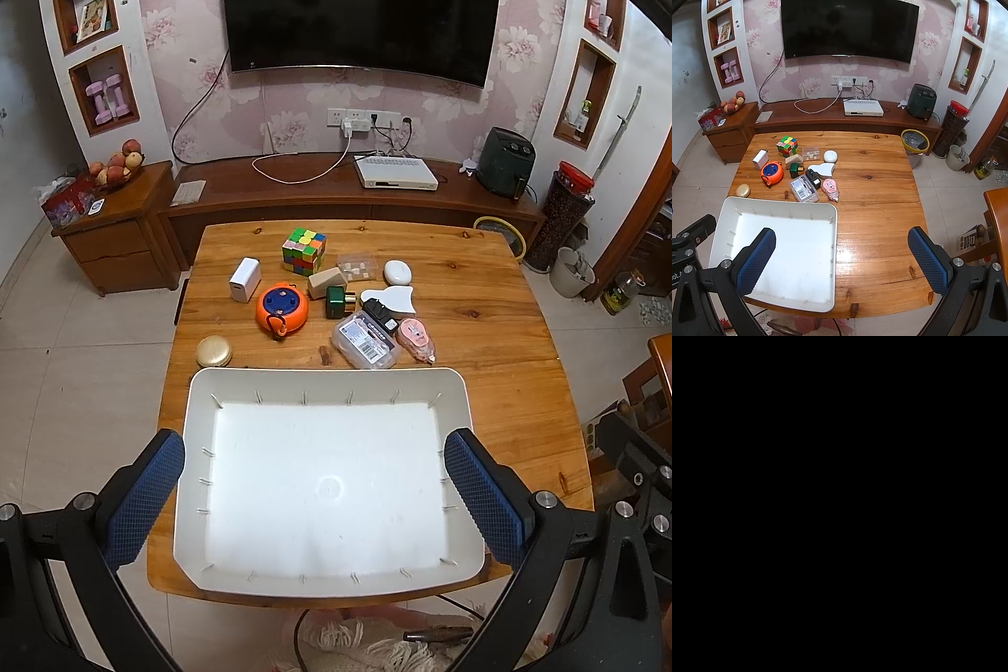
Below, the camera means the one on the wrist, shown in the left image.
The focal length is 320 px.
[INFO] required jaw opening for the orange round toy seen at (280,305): 84 mm
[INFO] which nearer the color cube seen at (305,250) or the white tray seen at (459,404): The white tray
